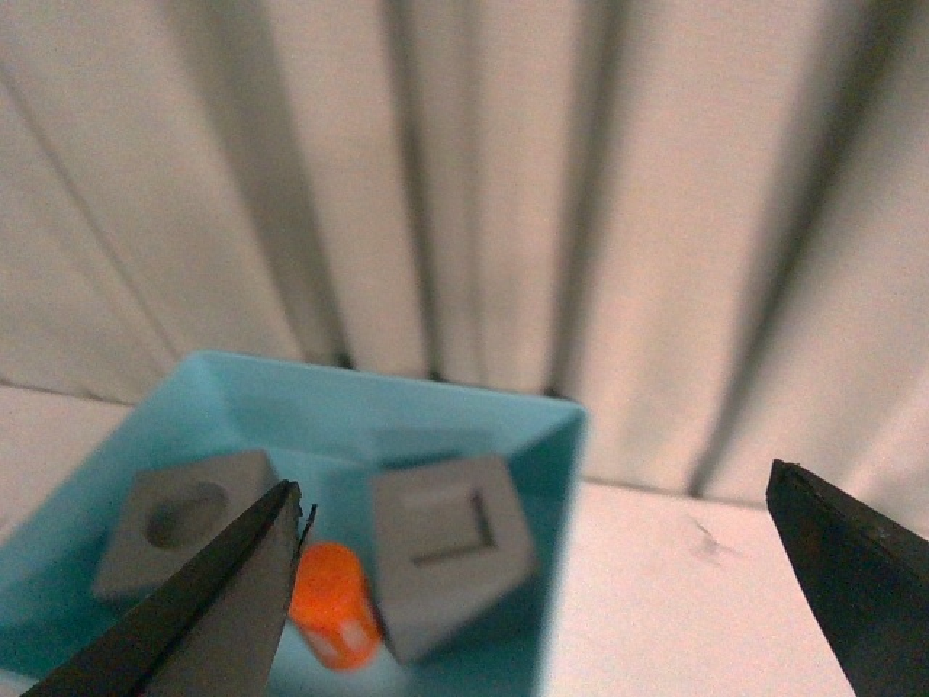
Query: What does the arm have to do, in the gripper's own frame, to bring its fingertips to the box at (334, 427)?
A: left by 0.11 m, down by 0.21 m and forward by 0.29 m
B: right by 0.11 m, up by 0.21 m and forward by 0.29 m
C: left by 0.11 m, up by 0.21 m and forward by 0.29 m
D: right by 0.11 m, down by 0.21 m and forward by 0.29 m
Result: A
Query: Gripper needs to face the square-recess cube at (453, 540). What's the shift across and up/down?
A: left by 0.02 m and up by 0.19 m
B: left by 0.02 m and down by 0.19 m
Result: B
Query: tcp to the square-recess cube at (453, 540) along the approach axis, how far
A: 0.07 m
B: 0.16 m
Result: B
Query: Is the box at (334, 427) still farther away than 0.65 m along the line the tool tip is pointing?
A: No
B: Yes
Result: A
